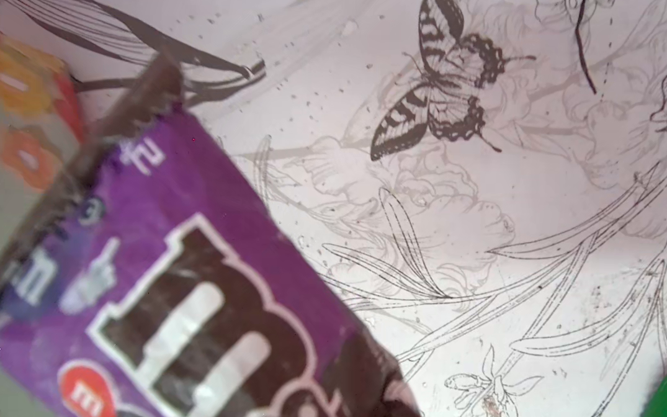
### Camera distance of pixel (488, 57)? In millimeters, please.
The depth is 209 millimeters.

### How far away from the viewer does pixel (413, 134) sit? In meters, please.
The camera is 0.218 meters from pixel (413, 134).

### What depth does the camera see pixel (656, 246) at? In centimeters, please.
Depth: 17.0 centimeters.

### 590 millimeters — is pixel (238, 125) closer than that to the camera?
Yes

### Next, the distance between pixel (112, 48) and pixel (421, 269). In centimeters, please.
approx 22.3 centimeters

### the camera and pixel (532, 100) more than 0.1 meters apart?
Yes

